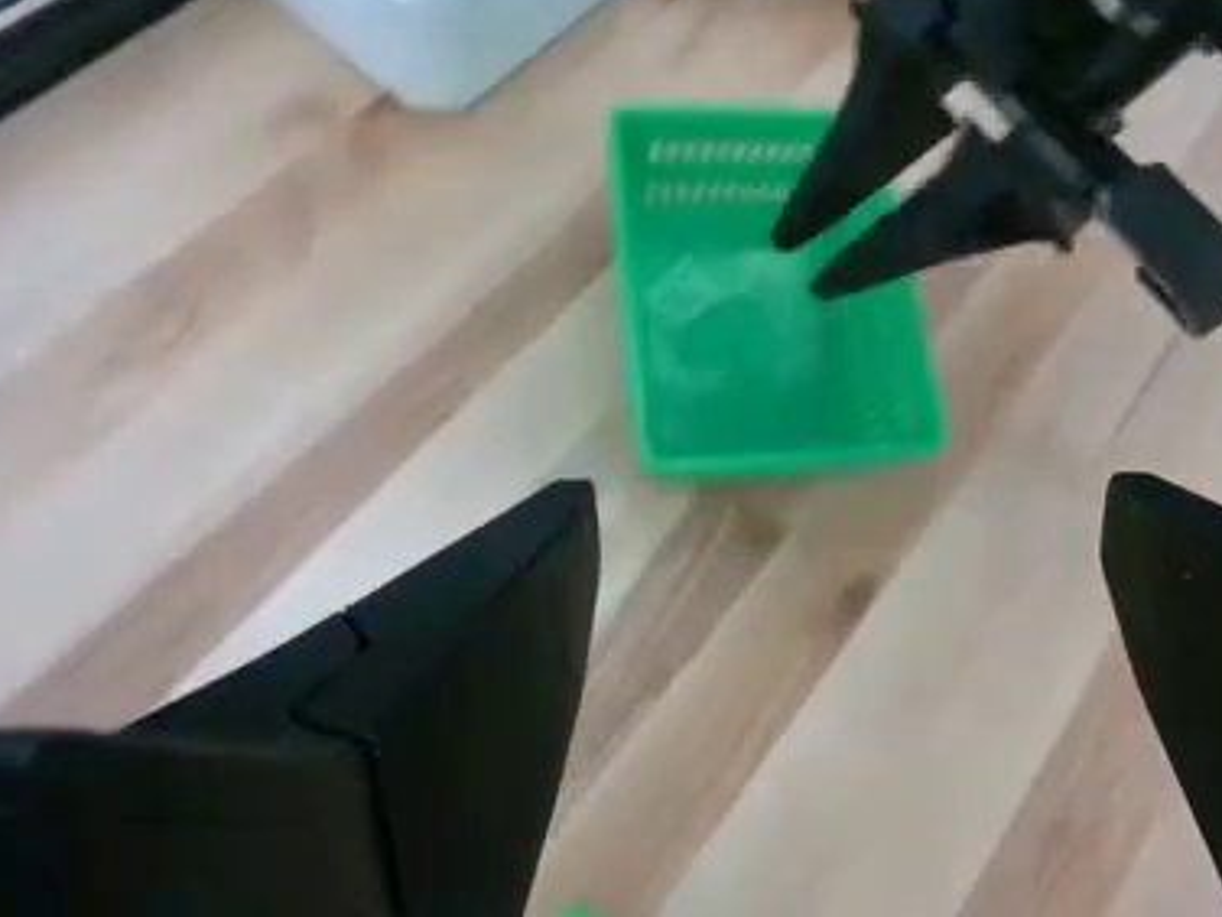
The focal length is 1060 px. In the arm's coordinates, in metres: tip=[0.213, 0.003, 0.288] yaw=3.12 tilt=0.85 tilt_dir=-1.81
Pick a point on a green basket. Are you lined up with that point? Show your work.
Green basket: pixel (784, 385)
Where the gripper would land if lowered vertically: (577, 776)
Gap right in the picture: about 0.076 m
Gap up in the picture: about 0.157 m
Picture right, in the arm's axes = (cos(yaw), sin(yaw)) = (cos(3.12), sin(3.12)) = (-1.000, 0.022)
Picture up, in the arm's axes = (-sin(yaw), cos(yaw)) = (-0.022, -1.000)
Move = gap right * picture right + gap up * picture up = 0.076 * (-1.000, 0.022) + 0.157 * (-0.022, -1.000) = (-0.079, -0.155) m
Target = tip + move = (0.213, 0.003) + (-0.079, -0.155) = (0.134, -0.152) m
Length of the move = sqrt((-0.079)^2 + (-0.155)^2) = 0.174 m
Lined up (within 0.02 m)? 0.174 >= 0.02, so no
